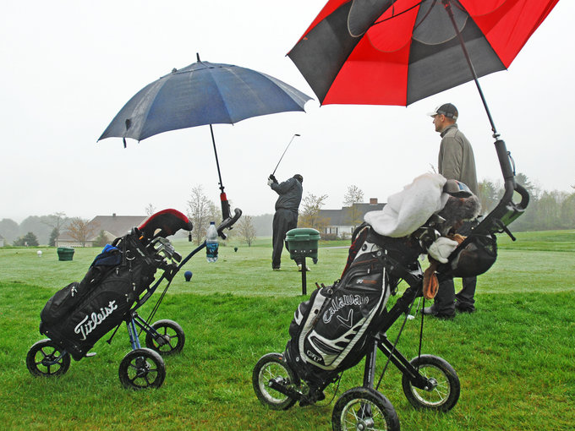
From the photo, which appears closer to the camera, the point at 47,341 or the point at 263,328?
the point at 47,341

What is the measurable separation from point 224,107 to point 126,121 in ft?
3.09

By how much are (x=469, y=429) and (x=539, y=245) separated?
17.7m

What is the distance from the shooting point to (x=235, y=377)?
342 cm

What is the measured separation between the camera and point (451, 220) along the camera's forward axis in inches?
86.5

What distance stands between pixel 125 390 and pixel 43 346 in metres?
0.91

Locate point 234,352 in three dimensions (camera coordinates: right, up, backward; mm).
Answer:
(-505, -1313, -4003)

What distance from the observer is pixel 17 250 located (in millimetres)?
19404

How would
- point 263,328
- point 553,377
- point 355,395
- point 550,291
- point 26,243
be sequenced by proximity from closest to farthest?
point 355,395
point 553,377
point 263,328
point 550,291
point 26,243

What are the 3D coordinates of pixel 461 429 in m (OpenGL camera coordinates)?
(0.99, -1.23, -2.41)

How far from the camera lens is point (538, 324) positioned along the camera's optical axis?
14.5 feet

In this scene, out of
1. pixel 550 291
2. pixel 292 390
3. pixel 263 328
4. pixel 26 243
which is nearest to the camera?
pixel 292 390

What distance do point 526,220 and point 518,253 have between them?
51087mm

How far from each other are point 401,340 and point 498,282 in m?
3.94

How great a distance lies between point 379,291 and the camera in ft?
7.39

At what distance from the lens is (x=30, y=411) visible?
2.91 m

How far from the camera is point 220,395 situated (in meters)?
3.02

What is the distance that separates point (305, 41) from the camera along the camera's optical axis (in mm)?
3097

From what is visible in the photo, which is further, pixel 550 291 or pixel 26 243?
pixel 26 243

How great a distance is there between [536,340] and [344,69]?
3.05m

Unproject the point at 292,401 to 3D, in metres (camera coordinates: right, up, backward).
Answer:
(0.04, -1.22, -2.75)

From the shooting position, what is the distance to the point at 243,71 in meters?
4.00

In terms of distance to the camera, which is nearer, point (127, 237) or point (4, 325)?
point (127, 237)
